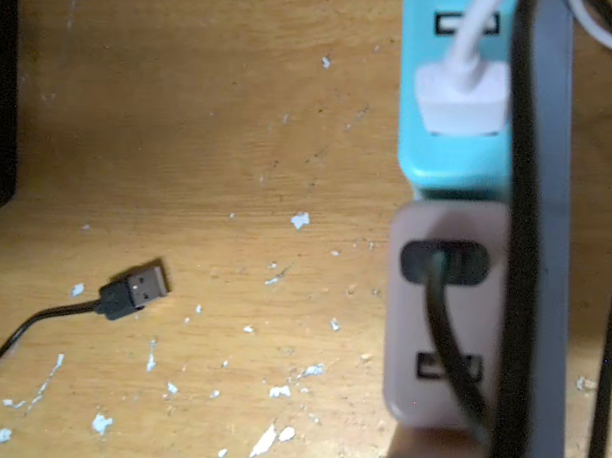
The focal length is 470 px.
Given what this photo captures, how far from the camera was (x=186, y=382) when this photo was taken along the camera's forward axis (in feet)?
0.682

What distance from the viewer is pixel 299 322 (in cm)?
18.8

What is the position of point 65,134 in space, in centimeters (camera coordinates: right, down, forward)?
(-9.6, -3.7, 23.4)

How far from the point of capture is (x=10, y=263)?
0.803 feet

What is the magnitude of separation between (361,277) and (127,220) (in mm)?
103

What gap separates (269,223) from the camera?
0.635 feet

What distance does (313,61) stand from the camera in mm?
187

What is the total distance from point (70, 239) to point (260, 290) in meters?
0.089

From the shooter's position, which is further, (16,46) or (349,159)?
(16,46)

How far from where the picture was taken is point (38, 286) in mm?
238

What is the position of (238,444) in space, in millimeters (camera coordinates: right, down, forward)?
(-24, 79, 198)

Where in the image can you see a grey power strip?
[556, 254]

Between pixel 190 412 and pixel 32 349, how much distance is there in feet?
0.257

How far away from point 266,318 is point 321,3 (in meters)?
0.115

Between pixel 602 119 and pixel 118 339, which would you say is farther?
pixel 118 339

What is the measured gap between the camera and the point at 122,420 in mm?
220

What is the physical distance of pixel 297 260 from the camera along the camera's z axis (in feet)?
0.618

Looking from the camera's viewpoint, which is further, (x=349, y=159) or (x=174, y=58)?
(x=174, y=58)
